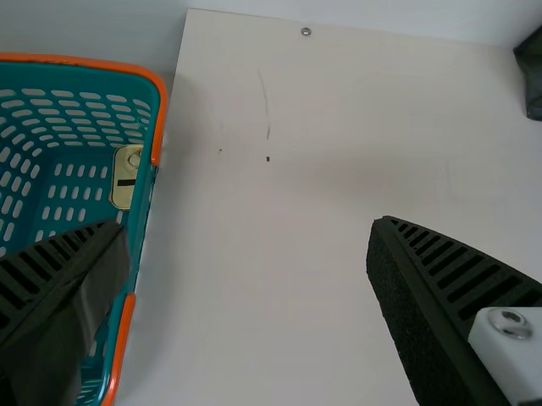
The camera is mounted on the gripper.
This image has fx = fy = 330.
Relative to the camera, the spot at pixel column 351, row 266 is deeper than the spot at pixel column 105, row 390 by 0.111 meters.
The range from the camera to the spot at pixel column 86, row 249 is 0.093 meters.
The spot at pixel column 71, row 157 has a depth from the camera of 0.524 meters.
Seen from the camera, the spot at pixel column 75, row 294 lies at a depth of 0.079 meters.
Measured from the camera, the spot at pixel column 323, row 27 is 0.476 meters away.
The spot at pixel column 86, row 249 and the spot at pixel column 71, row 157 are 0.513 meters apart.
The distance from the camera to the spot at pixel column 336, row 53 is 0.463 meters.
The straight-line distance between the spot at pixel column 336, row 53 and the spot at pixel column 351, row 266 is 0.296 meters.
